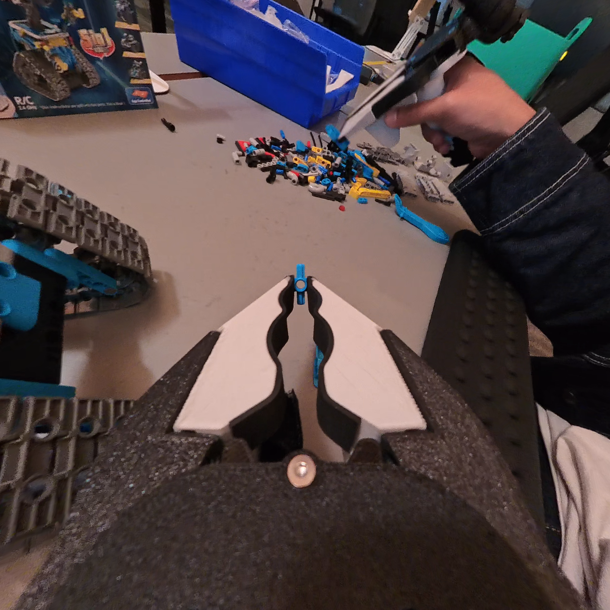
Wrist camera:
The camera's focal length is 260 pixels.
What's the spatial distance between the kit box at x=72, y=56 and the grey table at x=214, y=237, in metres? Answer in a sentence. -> As the crow flies, the kit box at x=72, y=56 to the grey table at x=214, y=237 is 0.244 m.
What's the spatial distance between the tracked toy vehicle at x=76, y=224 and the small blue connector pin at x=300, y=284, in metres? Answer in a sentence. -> As the crow flies, the tracked toy vehicle at x=76, y=224 to the small blue connector pin at x=300, y=284 is 0.118 m.
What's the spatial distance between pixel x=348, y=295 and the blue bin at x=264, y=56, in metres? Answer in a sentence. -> As the crow flies, pixel x=348, y=295 to the blue bin at x=264, y=56 is 0.419 m.
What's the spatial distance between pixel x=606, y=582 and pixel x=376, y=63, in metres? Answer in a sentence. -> As the crow flies, pixel x=606, y=582 to pixel x=376, y=63 is 1.494 m.
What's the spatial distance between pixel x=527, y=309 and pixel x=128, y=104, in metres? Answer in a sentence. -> As the crow flies, pixel x=527, y=309 to pixel x=128, y=104 is 0.550 m.
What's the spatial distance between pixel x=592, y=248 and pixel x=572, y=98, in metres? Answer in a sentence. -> As the crow flies, pixel x=592, y=248 to pixel x=572, y=98 is 0.825 m.
